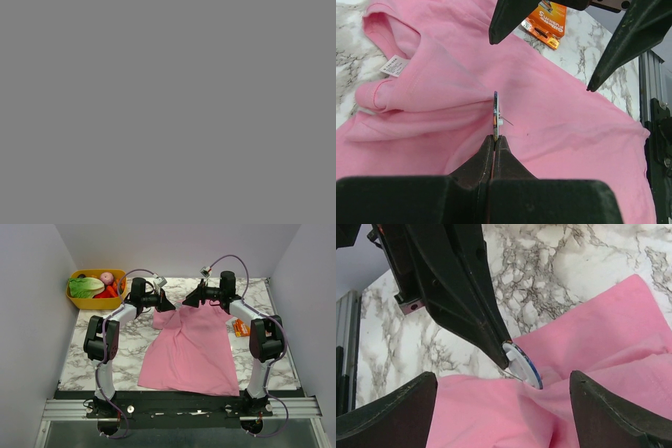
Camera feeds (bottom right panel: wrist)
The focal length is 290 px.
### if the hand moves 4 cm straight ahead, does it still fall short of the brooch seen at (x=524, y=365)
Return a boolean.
False

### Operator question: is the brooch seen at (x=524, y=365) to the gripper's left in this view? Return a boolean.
False

